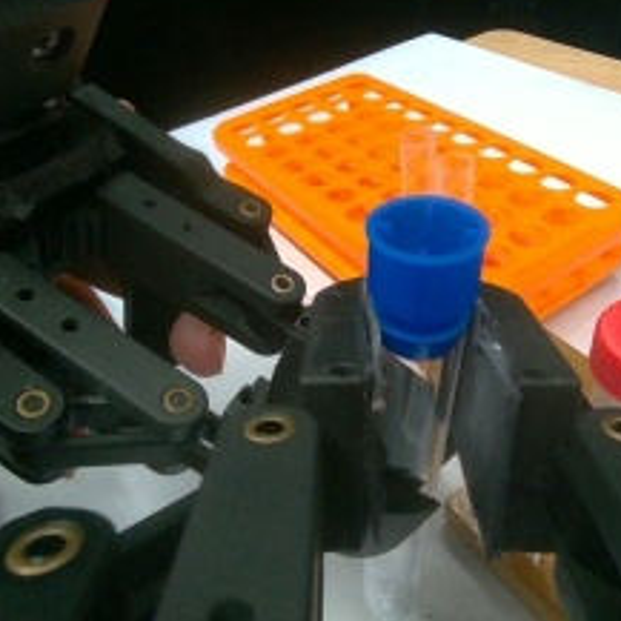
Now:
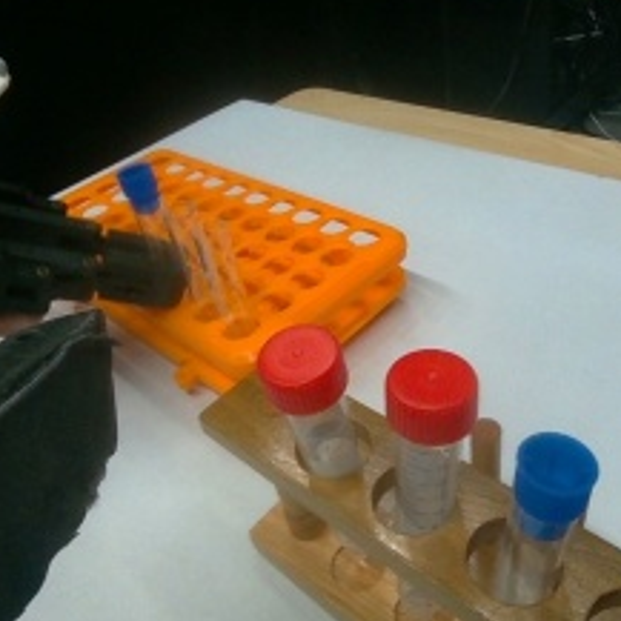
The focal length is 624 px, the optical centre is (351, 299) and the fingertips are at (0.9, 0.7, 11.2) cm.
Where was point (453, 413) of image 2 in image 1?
out of view
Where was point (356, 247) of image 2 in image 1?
[584, 209]
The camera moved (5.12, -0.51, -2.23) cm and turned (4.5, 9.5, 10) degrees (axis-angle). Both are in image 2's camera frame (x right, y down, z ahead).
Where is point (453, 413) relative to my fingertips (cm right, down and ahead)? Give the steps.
In image 1: out of view, so can't triangulate
Depth by eye ≈ 13.1 cm
Right of the camera = (x − centre x) × depth / focal length = (453 − 351) × 13.1 / 624 = 2.1 cm
Down from the camera = (y − centre y) × depth / focal length = (413 − 299) × 13.1 / 624 = 2.4 cm
Offset = (right, down, depth) − fingertips = (2.1, 2.4, 13.1) − (0.9, 0.7, 11.2) = (1.2, 1.7, 1.9) cm
Would the fingertips close on that exact spot? no
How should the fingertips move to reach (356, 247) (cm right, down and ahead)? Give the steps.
In image 1: (584, 209)
Lens distortion: small
Corrected for the turn = (584, 209) rotated by (-4.5, -9.5, -10) degrees = (457, 233)
Shift in x = 457 − 356 = 101 px
Pixels from centre = 457 − 351 = 106 px
Depth = (focal length × move right − pixels from centre × move ahead) / shift = (624 × 5.12 − 106 × (-2.23)) / 101 = (3194.88 − (-236.38)) / 101 = 3431.26 / 101 = 34.0 cm
Right of the camera = (x − centre x) × depth / focal length = (356 − 351) × 34.0 / 624 = 0.3 cm
Down from the camera = (y − centre y) × depth / focal length = (247 − 299) × 34.0 / 624 = -2.8 cm
Offset = (right, down, depth) − fingertips = (0.3, -2.8, 34.0) − (0.9, 0.7, 11.2) = (-0.6, -3.5, 22.8) cm
Would the fingertips close on that exact spot? no
